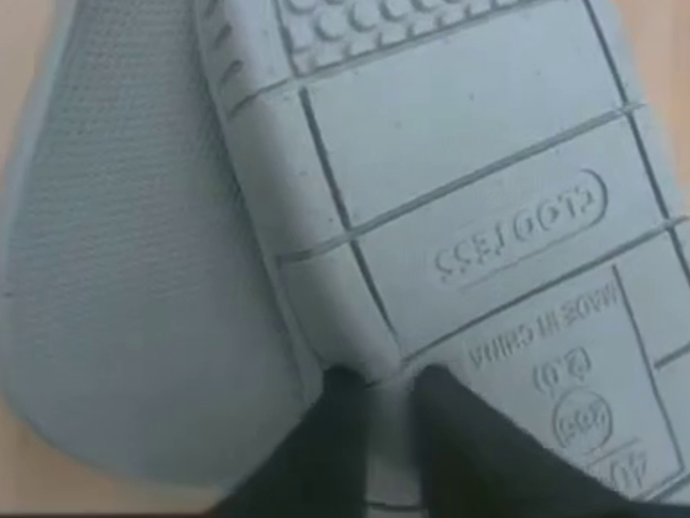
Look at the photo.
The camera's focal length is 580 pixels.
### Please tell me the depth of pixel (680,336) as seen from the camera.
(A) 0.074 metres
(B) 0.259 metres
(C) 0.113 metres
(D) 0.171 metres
C

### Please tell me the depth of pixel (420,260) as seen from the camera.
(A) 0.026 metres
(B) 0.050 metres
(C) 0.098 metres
C

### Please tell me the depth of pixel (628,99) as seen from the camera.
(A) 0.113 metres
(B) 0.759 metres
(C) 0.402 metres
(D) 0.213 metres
A

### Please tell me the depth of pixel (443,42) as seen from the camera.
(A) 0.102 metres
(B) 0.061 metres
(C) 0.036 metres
A

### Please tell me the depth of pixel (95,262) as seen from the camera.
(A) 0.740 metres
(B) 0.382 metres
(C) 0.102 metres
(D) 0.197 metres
C

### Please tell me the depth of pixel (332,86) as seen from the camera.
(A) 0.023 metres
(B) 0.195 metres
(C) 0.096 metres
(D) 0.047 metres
C

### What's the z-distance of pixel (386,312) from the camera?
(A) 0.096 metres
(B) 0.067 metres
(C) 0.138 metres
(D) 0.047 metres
A

